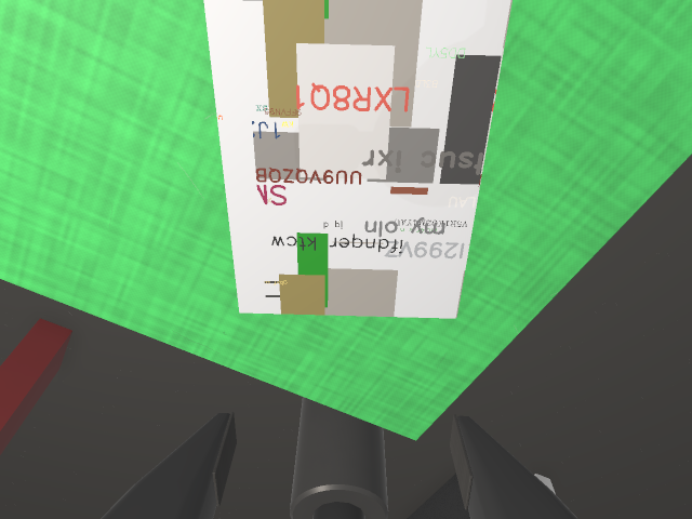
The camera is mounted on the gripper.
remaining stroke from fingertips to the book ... 6.6 inches
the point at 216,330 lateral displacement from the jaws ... Left 3.7 inches
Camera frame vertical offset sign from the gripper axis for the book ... Up
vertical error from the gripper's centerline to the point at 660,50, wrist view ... Up 3.7 inches
